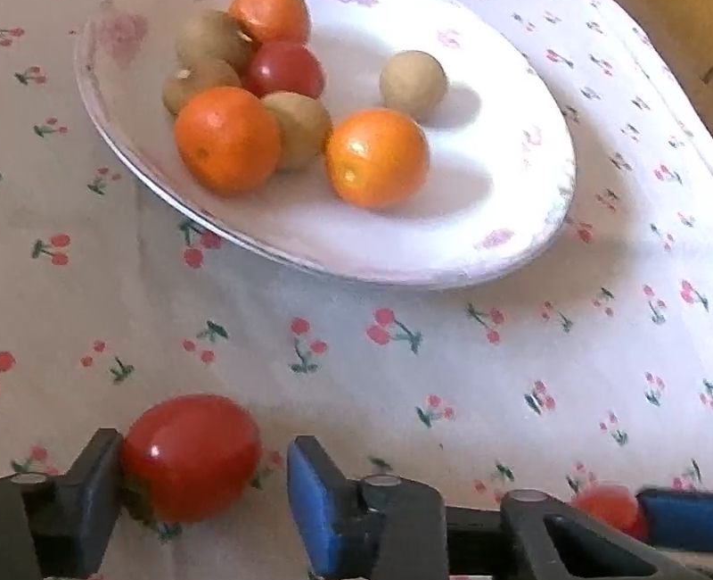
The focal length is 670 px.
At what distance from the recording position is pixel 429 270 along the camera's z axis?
0.667ft

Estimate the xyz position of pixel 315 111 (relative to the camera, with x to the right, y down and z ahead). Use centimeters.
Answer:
(-1.2, -5.9, 21.7)

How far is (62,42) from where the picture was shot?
24.1cm

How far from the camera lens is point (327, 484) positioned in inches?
4.60

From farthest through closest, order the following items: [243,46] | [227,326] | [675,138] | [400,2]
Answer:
[675,138]
[400,2]
[243,46]
[227,326]

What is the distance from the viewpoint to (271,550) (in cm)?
16.6

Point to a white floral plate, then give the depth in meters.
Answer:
[499,193], 0.248 meters

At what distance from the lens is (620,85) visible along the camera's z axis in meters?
0.36

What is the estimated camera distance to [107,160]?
0.702 ft

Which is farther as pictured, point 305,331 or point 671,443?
point 671,443

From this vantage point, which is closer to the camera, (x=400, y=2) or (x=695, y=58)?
(x=400, y=2)

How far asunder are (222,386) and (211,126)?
0.254 ft

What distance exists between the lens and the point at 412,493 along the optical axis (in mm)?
104

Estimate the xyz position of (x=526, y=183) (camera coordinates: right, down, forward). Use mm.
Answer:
(65, -39, 244)

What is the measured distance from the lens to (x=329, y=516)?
10.7 cm

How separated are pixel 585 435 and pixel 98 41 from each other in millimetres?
215

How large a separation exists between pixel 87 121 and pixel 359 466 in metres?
0.15

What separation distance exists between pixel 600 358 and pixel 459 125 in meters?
0.11
